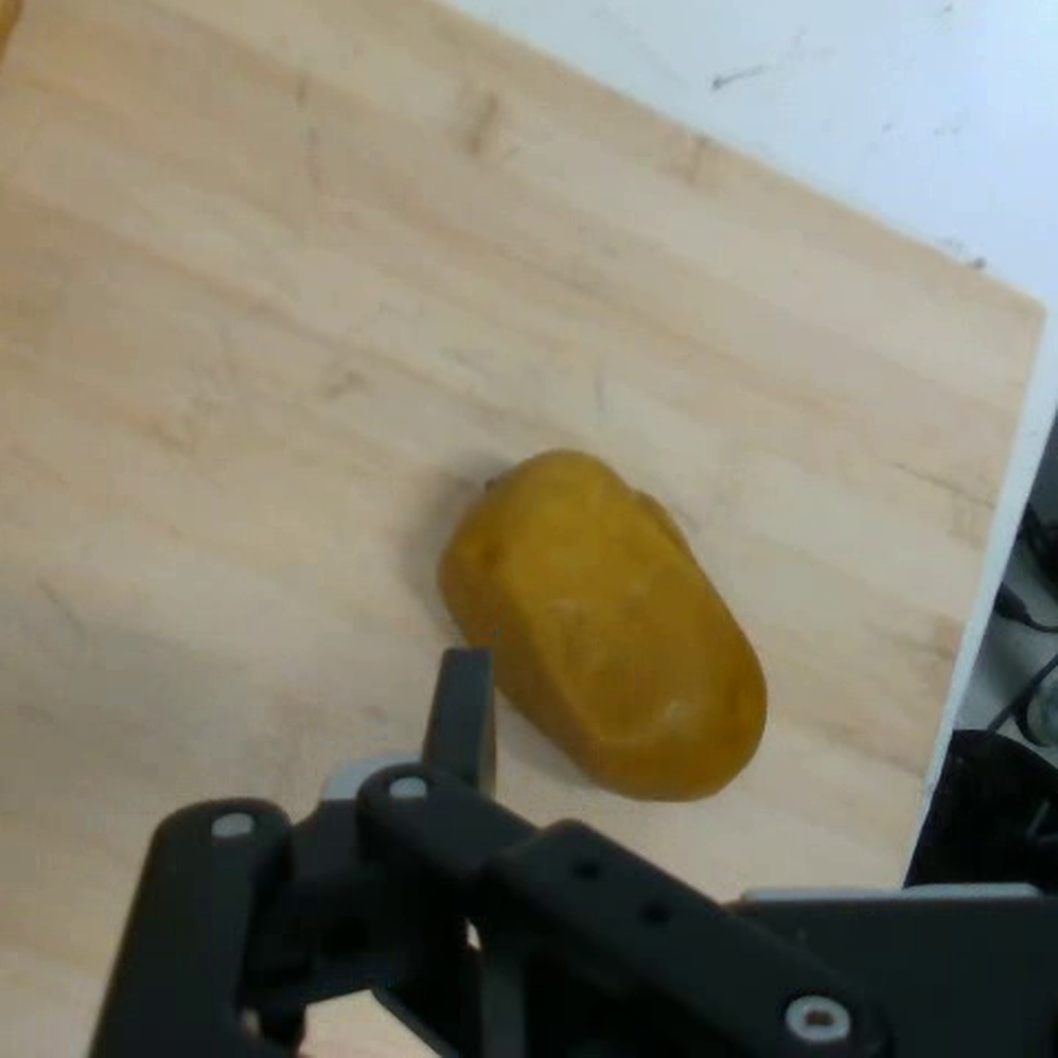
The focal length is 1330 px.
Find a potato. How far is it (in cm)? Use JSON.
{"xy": [609, 624], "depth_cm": 30.5}
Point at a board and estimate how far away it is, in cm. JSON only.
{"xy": [192, 441], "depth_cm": 34.3}
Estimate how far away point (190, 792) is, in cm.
31.7
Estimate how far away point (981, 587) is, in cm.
41.6
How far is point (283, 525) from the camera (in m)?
0.34
